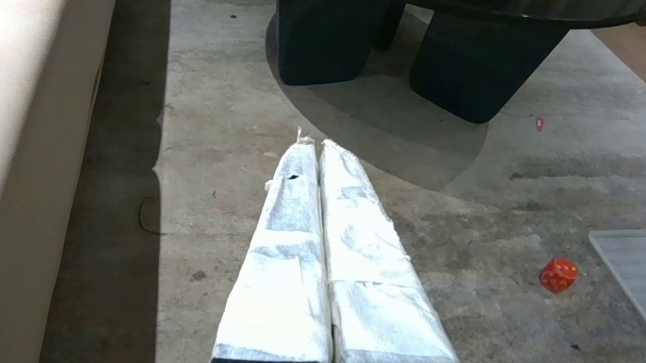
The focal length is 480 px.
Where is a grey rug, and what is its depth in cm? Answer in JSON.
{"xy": [498, 190], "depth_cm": 108.7}
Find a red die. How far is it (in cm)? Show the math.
Location: (558, 275)
Endpoints: (545, 287), (571, 261)
Size in the image = √((571 - 545)² + (287 - 261)²) = 37 px
Real size ≈ 6.8 cm
Depth = focal length · real size / size in the image = 480 · 6.8 / 37 = 88.2 cm
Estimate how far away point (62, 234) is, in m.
0.664
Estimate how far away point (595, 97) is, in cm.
142.7
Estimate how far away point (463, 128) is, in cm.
122.5
